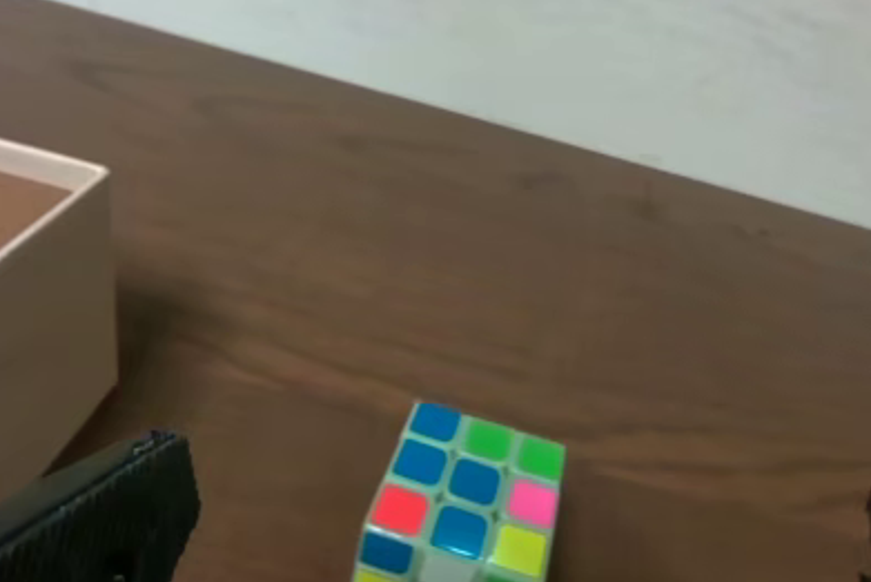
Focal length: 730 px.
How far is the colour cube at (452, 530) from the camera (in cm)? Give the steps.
Real span ~ 5.6 cm
Edges: (368, 513), (549, 551)
Span in pixels = sqrt((549 - 368)**2 + (551 - 513)**2) = 185 px
Distance from the camera = focal length * real span / span in pixels = 730 * 5.6 / 185 = 22.1 cm
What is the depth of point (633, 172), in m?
0.600
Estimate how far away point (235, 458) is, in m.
0.280
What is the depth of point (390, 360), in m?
0.348
